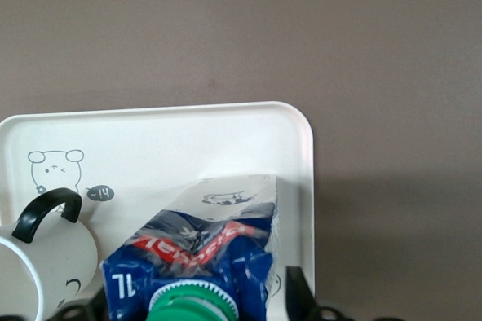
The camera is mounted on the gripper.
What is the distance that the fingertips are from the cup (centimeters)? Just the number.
24.0

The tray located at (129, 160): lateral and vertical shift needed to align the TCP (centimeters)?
left: 8.8; up: 4.6

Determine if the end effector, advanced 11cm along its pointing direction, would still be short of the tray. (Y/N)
Y

